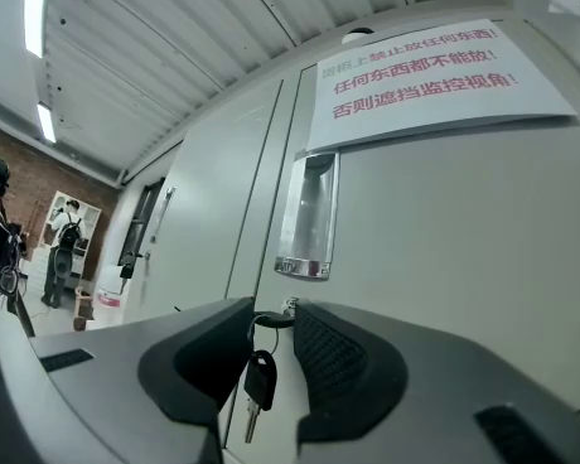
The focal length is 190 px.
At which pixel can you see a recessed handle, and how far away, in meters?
(307,214), 0.127 meters

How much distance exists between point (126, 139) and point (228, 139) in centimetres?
326.6

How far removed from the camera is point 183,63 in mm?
1006

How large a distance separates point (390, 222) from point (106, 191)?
5.12 meters

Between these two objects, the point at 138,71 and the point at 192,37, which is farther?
the point at 138,71

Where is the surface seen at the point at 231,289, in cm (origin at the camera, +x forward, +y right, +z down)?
(14.5, -4.5, 4.6)

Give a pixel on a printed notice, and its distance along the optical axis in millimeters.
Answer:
(431, 77), 95 millimeters

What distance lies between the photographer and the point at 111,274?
40.83 inches

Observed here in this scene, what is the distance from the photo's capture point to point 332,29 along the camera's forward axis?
746 mm

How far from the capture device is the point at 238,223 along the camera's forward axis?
0.531ft

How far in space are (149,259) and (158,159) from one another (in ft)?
9.14

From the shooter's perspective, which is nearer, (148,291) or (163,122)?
(148,291)

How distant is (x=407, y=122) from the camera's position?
0.328 ft

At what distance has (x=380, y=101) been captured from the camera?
0.12 meters

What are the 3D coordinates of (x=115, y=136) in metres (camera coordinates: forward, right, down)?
(1.988, -2.675, -1.368)

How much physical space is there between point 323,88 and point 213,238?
18.4 cm

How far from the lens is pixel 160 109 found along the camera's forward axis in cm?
151.2

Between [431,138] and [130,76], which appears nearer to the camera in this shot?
[431,138]

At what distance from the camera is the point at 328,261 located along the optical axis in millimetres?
110

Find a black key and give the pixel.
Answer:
(260, 378)
